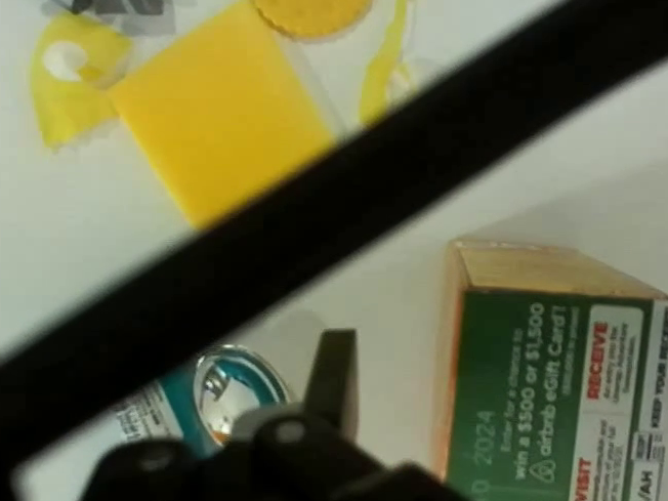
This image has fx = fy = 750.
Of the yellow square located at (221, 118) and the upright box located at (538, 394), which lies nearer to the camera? It looks like the upright box is nearer.
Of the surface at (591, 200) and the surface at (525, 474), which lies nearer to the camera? It looks like the surface at (525, 474) is nearer.
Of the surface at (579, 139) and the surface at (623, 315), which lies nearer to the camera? It looks like the surface at (623, 315) is nearer.
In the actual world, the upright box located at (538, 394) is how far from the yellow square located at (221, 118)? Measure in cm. 17.2 centimetres or so.
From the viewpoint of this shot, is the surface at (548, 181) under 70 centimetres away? Yes.
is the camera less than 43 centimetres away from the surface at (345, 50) Yes.
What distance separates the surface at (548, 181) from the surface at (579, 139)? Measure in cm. I'd say 1.9 centimetres.
